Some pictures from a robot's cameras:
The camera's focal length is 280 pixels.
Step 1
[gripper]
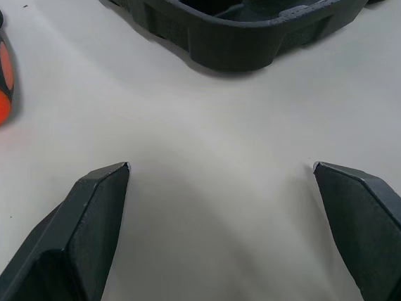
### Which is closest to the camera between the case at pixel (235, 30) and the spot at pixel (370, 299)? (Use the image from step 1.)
the spot at pixel (370, 299)

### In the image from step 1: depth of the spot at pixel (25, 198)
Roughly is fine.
about 10 cm

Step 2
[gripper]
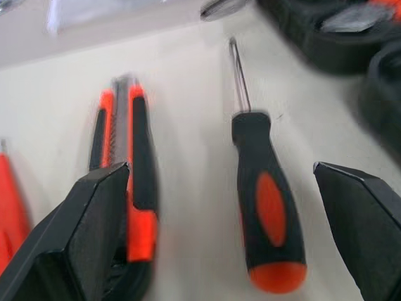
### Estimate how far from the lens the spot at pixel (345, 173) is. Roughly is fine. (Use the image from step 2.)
about 8 cm

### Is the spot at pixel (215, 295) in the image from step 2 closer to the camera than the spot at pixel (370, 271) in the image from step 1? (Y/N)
N

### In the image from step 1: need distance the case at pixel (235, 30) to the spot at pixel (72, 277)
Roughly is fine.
about 10 cm

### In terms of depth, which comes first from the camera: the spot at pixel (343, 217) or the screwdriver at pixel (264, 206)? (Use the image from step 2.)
the spot at pixel (343, 217)

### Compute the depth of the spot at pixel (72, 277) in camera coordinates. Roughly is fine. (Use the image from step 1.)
about 6 cm

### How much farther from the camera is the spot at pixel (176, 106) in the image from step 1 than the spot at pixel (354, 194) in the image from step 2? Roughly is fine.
5 cm

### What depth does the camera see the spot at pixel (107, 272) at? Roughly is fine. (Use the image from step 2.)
about 8 cm

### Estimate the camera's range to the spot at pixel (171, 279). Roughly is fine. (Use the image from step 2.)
about 12 cm

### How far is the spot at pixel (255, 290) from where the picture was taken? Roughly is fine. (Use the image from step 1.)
about 9 cm

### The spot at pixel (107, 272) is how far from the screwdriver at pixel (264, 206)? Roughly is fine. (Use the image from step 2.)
about 6 cm

